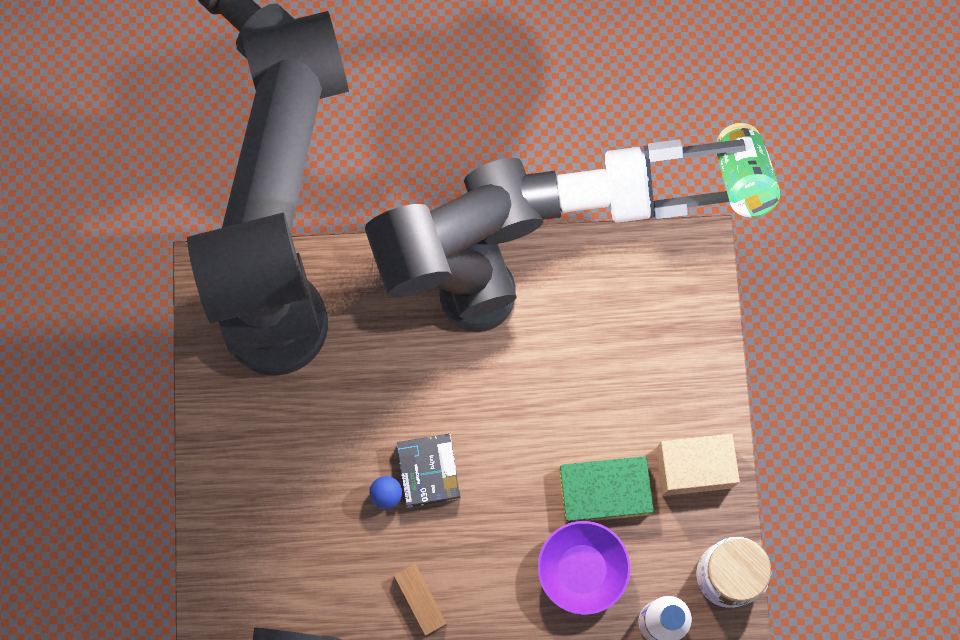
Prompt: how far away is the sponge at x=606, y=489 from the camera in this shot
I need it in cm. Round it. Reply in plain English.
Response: Maybe 205 centimetres.

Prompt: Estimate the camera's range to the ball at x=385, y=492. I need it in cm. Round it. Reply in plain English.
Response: It's 204 centimetres away.

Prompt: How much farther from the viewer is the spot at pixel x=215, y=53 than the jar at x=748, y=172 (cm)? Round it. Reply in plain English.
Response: I'd say 99 centimetres.

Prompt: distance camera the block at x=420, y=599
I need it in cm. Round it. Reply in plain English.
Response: Approximately 203 centimetres.

